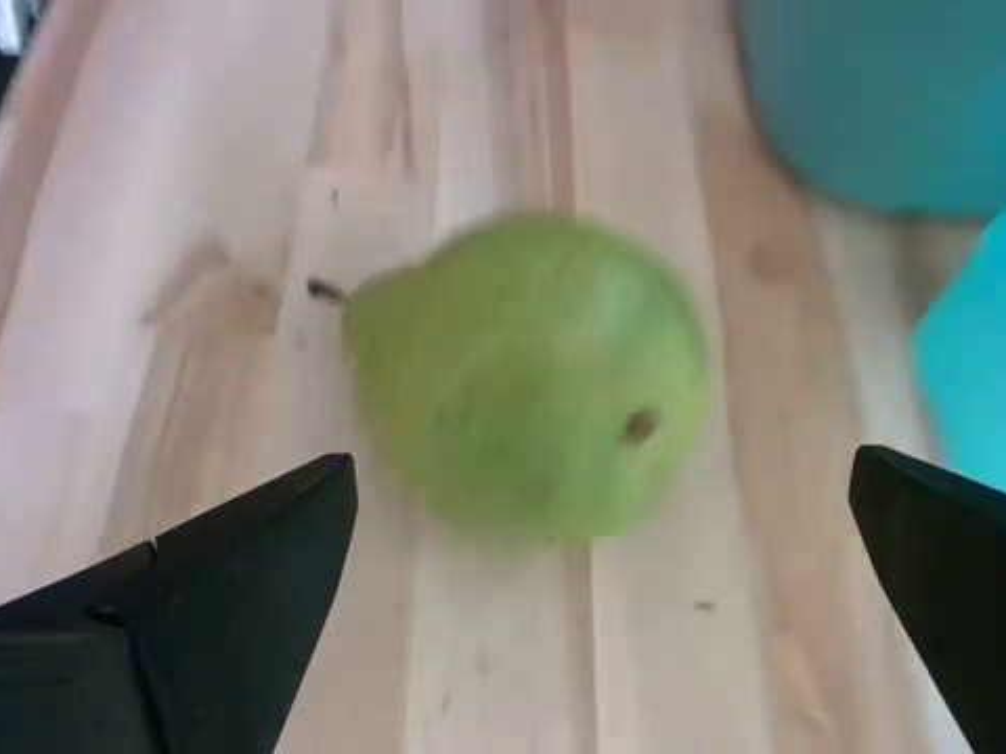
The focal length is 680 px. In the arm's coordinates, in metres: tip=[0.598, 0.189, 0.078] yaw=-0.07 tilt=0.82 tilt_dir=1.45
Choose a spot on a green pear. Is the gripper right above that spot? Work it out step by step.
Green pear: pixel (529, 378)
Where the gripper would land: (578, 575)
Offset right in the image ≈ -0.014 m
Offset up in the image ≈ 0.031 m
Image right, in the arm's axes = (cos(yaw), sin(yaw)) = (cos(-0.07), sin(-0.07)) = (0.998, -0.070)
Image up, in the arm's axes = (-sin(yaw), cos(yaw)) = (0.070, 0.998)
Move = offset right · image right + offset up · image up = -0.014 · (0.998, -0.070) + 0.031 · (0.070, 0.998) = (-0.012, 0.032) m
Goal = tip + move = (0.598, 0.189) + (-0.012, 0.032) = (0.586, 0.221) m
Length of the move = √((-0.012)² + 0.032²) = 0.034 m
Lined up (within 0.02 m)? 0.034 ≥ 0.02, so no
